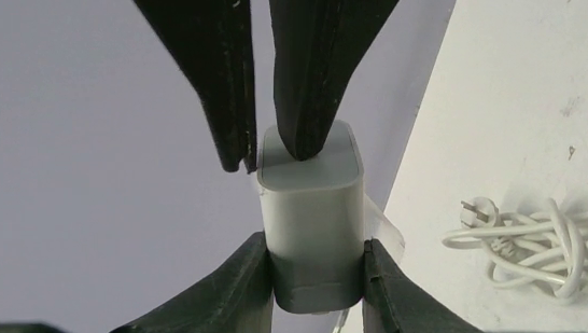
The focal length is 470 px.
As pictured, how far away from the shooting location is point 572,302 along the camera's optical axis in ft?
1.071

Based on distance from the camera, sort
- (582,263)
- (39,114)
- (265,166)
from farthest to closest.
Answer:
(39,114) > (582,263) > (265,166)

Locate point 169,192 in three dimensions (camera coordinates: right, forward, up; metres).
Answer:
(-0.164, 0.640, -0.035)

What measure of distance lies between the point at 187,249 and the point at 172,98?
0.708 feet

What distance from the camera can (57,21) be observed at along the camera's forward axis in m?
0.547

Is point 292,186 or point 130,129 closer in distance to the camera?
point 292,186

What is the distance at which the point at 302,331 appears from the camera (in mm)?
770

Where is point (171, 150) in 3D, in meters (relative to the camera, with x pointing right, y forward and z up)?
(-0.156, 0.620, 0.020)

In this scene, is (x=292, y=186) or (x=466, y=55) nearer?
(x=292, y=186)

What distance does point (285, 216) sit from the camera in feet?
0.373

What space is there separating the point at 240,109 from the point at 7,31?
549 mm

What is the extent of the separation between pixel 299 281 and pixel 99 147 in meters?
0.540

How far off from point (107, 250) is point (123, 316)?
0.367ft

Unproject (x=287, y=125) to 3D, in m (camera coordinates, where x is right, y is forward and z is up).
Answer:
(-0.001, 0.122, 0.010)

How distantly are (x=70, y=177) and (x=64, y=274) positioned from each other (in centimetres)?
14.3

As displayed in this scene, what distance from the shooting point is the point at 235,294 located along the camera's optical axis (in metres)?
0.094

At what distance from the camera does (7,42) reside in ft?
1.799

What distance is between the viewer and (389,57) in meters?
0.633

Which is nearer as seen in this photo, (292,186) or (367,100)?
(292,186)

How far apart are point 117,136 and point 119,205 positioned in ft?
0.310

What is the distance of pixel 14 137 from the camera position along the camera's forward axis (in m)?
0.583

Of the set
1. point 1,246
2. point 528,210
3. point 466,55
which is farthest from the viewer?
point 1,246

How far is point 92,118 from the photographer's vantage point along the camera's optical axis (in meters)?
0.589
